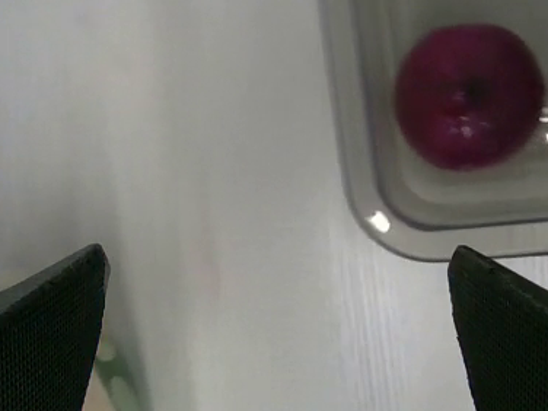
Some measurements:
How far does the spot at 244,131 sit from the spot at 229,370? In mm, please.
177 mm
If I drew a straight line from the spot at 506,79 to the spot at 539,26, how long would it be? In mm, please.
83 mm
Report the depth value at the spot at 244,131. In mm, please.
401 mm
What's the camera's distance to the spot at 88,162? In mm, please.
433 mm
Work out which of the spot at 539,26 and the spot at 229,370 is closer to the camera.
the spot at 539,26
